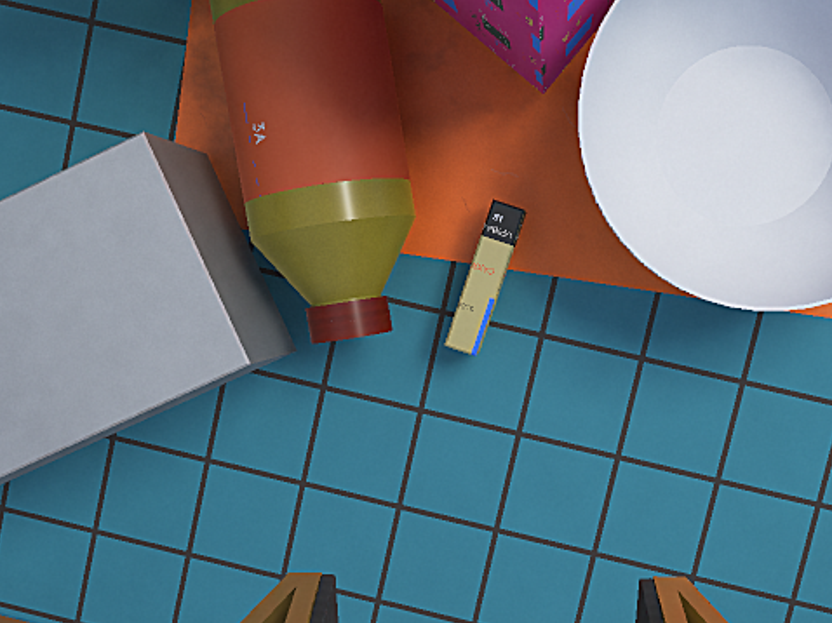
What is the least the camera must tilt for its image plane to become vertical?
82°
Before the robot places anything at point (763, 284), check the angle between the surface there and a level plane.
58°
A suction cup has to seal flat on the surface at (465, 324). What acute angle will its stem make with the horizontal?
90°
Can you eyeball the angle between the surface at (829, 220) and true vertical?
51°
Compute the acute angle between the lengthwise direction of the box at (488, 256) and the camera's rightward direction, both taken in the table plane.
72°
